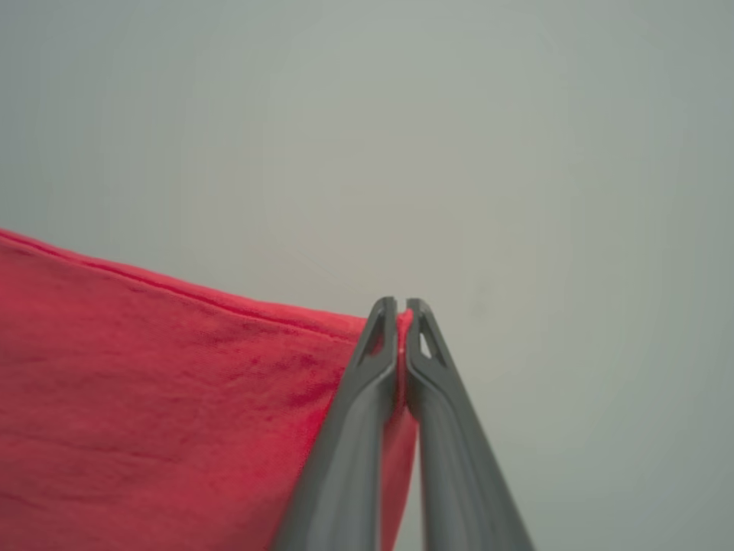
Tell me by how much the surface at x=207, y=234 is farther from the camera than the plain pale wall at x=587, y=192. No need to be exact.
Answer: 116 mm.
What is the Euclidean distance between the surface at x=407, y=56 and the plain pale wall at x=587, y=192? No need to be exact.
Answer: 232 mm.
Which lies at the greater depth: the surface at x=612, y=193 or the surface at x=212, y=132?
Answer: The surface at x=212, y=132.
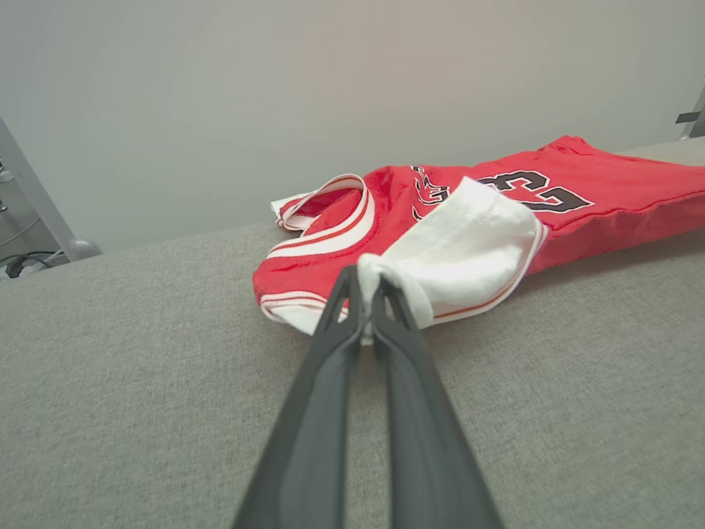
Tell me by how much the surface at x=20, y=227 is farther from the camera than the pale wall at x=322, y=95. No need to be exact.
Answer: 618 mm.
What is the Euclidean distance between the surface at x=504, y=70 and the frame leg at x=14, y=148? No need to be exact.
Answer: 713 mm.
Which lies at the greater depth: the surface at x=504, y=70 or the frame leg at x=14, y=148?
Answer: The surface at x=504, y=70.
